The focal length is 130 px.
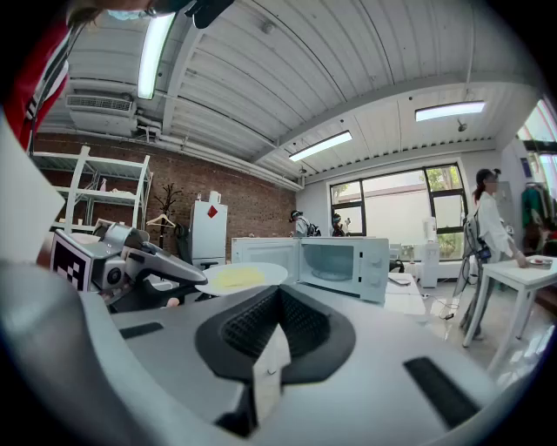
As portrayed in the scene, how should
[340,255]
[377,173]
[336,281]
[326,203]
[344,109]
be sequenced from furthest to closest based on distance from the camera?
[326,203] → [377,173] → [344,109] → [340,255] → [336,281]

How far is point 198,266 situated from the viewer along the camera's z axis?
4.832 feet

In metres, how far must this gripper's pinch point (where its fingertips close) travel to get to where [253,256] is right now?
0.364

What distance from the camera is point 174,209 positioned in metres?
1.715

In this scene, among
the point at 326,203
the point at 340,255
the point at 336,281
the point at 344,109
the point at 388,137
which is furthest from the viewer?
the point at 326,203

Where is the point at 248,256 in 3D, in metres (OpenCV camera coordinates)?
(-0.106, 0.125, 0.440)

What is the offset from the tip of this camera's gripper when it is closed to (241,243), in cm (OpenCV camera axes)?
(-11.8, 2.4, 31.9)

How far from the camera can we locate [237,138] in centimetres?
200.0

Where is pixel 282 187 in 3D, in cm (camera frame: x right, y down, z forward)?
(8.9, -87.9, 346.4)

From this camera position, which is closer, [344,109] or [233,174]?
[344,109]

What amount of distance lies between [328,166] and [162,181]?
330.5 cm

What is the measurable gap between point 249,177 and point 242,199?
53.2cm

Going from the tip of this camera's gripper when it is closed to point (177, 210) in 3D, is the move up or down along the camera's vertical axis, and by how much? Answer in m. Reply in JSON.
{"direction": "up", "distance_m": 0.210}

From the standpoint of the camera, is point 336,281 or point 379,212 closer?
point 336,281

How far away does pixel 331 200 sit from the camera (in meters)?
3.174

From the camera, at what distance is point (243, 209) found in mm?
2615

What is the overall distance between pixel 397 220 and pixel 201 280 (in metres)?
3.162

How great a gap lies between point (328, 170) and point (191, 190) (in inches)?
117.26

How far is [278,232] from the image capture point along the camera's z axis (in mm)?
3280

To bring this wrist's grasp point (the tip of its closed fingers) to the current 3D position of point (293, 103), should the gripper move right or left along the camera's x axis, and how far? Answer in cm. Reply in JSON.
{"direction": "right", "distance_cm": 18.9}

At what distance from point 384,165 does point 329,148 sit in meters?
1.232

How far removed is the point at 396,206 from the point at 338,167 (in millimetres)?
1538

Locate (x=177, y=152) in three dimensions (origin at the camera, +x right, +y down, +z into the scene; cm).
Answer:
(-170.8, -114.7, 172.7)

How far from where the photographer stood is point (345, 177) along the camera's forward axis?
2.795 m

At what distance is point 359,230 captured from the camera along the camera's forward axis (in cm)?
265.6

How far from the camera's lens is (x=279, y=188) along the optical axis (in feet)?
11.122

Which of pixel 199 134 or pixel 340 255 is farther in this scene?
pixel 199 134
